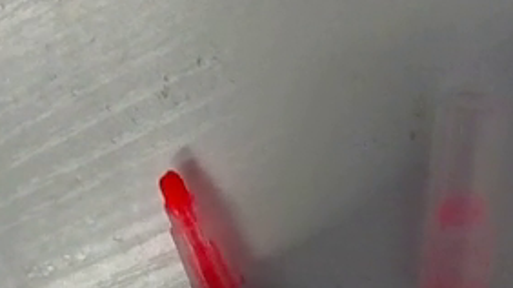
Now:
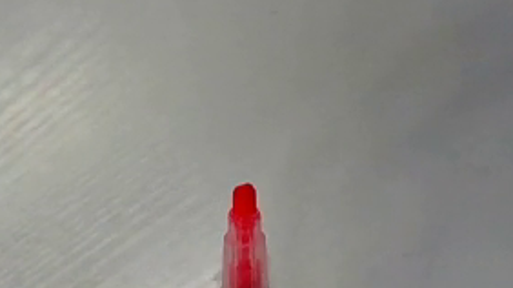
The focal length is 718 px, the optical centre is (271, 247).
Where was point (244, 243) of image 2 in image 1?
moved
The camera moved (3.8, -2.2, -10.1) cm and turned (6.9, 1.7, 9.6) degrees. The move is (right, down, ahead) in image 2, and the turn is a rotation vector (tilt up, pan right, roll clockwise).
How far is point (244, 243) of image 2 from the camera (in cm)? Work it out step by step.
Same point in image 1: it moved, so can't triangulate
Estimated depth ≈ 13.7 cm
